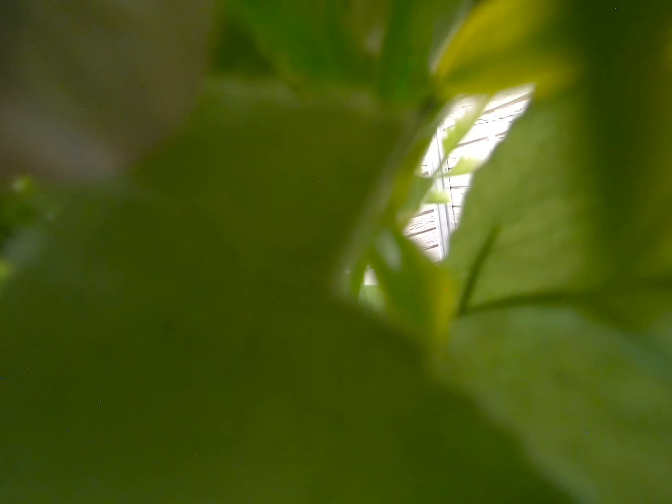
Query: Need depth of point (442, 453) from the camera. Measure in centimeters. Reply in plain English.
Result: Close to 5.6 cm.
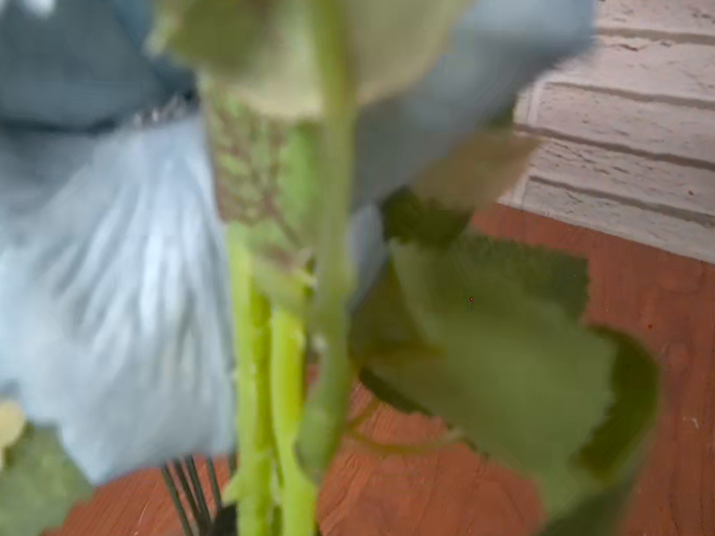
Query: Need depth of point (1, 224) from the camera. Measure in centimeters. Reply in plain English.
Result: Close to 5.5 cm.
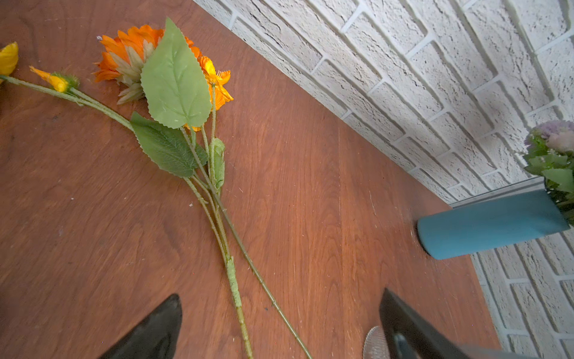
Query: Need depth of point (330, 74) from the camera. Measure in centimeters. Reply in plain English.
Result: Close to 44.7 cm.
